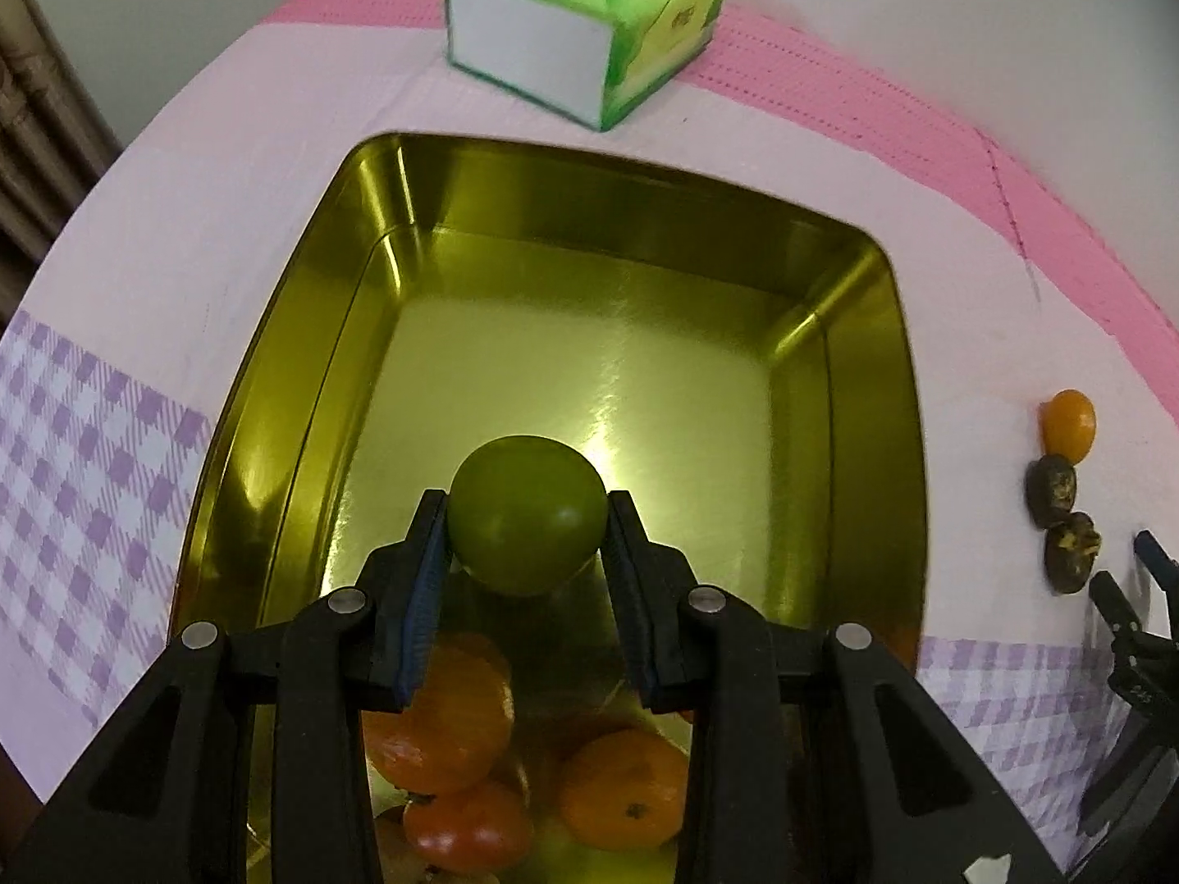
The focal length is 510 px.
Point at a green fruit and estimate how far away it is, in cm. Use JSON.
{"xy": [528, 504], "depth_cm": 9.9}
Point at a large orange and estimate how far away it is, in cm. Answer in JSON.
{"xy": [432, 749], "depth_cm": 8.8}
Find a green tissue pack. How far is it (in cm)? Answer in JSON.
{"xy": [582, 20], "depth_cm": 16.7}
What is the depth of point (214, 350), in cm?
16.2
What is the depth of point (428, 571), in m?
0.090
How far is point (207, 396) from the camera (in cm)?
15.5
